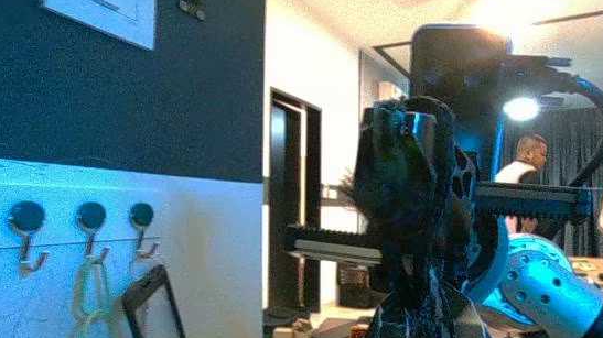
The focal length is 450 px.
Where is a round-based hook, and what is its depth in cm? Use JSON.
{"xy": [28, 215], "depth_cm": 27.0}
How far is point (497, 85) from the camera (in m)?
0.177
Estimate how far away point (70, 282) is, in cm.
28.8
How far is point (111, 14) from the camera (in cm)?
33.5
